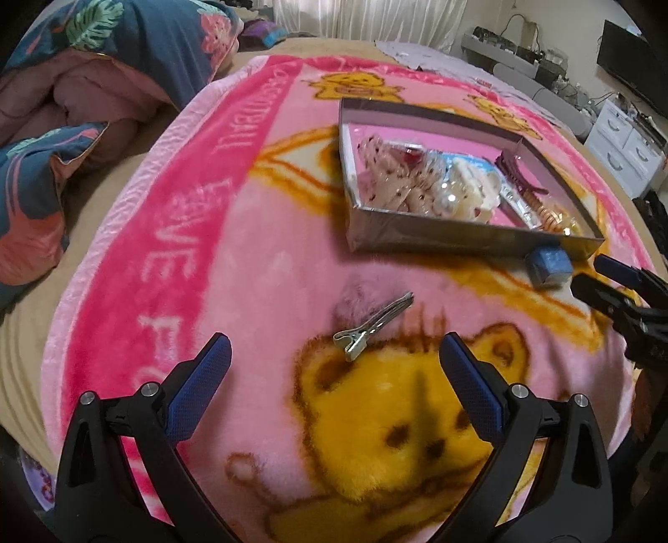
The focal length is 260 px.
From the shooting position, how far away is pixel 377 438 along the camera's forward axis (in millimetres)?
105

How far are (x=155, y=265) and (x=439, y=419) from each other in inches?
8.53

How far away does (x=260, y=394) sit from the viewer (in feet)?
0.39

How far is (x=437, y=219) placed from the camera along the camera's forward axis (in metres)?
0.15

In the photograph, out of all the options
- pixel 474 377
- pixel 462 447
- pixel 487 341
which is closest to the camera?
pixel 474 377

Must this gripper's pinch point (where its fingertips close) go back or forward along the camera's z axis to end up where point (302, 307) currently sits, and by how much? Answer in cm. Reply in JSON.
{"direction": "forward", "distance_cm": 2.1}

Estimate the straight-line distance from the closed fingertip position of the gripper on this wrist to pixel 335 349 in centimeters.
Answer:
1.2

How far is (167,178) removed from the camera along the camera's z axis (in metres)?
0.23

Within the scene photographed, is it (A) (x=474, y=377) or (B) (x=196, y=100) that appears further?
(B) (x=196, y=100)

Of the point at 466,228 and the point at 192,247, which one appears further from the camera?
the point at 192,247

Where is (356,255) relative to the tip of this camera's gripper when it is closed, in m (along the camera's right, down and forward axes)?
(0.017, -0.042, 0.047)

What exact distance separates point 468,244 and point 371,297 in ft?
0.33

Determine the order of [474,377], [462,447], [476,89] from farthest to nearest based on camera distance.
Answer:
[476,89] → [462,447] → [474,377]

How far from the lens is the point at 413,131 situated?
1.001ft

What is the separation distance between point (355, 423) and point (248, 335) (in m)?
0.08

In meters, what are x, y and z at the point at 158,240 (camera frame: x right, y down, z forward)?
(-0.146, -0.021, 0.178)

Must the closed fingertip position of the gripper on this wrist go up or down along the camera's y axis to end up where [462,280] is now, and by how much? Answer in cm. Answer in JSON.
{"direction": "up", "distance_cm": 2.4}

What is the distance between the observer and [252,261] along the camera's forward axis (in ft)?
0.56

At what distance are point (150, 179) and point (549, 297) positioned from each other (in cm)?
42.1

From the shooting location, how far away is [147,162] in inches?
9.26

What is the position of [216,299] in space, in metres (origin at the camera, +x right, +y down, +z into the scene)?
(-0.074, 0.021, 0.151)

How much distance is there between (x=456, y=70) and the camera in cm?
71.0

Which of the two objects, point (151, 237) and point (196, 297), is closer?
point (196, 297)

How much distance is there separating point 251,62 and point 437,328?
0.66 m

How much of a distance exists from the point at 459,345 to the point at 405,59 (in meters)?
1.04

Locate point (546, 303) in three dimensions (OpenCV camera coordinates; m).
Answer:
(0.179, 0.032, 0.159)

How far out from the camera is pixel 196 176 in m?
0.23
